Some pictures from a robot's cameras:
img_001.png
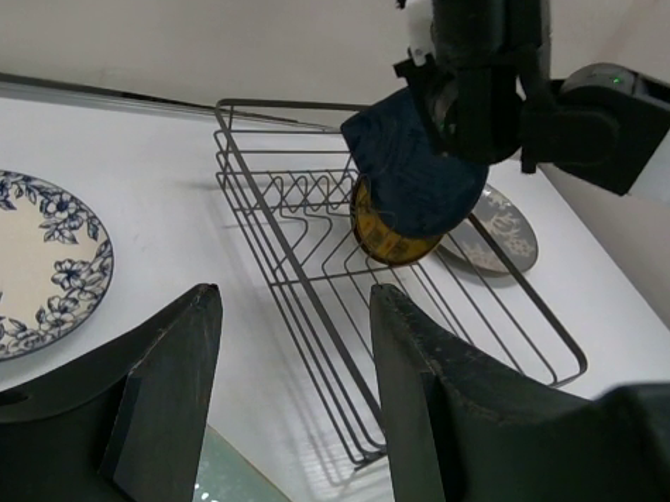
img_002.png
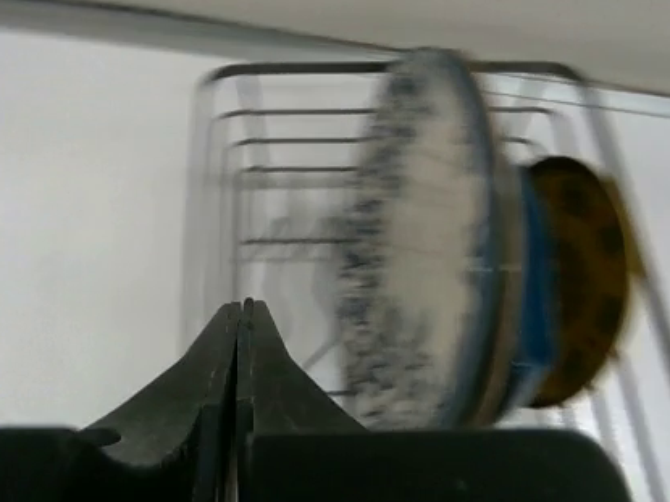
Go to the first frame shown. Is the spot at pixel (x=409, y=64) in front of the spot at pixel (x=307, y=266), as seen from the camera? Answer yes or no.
yes
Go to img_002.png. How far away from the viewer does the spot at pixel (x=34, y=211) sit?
around 0.48 metres
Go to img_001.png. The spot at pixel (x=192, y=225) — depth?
around 0.61 metres
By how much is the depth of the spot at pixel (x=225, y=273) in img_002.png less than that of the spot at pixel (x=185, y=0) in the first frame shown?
0.20 metres
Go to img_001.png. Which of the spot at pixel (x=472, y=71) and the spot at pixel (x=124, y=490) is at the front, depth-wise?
the spot at pixel (x=124, y=490)
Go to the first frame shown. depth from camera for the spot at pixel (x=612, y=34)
around 0.96 metres
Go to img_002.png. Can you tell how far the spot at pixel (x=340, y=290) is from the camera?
around 0.46 metres
